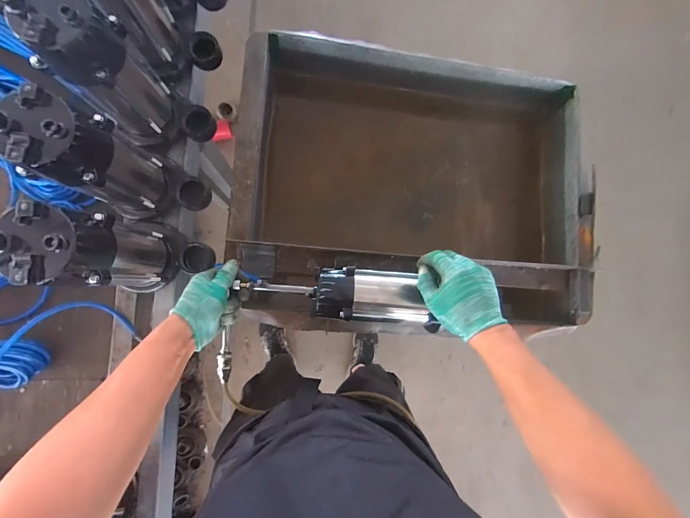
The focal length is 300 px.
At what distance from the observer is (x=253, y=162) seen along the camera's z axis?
59.3cm

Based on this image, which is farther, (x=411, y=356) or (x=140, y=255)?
(x=411, y=356)

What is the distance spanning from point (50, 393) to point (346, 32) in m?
1.662

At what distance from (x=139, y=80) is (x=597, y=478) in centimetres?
76.3

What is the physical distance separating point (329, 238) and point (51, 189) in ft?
1.785

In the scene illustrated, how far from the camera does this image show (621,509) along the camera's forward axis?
0.284m

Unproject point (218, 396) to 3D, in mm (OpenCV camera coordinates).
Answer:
(-523, 566, 1247)

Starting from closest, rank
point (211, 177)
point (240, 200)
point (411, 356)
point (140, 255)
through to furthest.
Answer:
1. point (140, 255)
2. point (240, 200)
3. point (211, 177)
4. point (411, 356)

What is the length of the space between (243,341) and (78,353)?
31.44 inches

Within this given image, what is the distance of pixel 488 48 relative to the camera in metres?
1.507

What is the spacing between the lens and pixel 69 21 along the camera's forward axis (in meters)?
0.334

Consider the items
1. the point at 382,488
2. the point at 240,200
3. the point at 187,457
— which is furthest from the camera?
the point at 187,457

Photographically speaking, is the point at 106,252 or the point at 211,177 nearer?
the point at 106,252

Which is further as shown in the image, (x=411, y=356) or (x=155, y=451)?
(x=411, y=356)

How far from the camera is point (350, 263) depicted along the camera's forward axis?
577mm

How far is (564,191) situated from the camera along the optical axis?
2.318 ft

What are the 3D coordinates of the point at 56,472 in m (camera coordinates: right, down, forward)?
(-0.255, 0.189, 0.268)

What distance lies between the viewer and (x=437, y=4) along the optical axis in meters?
1.421

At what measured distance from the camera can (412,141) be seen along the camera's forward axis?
30.59 inches

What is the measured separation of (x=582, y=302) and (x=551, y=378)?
0.375m

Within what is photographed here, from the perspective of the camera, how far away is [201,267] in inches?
20.93

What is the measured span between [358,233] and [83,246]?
57.5 cm

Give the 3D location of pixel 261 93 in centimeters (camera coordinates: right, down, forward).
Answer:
(-16.8, -33.4, 61.2)
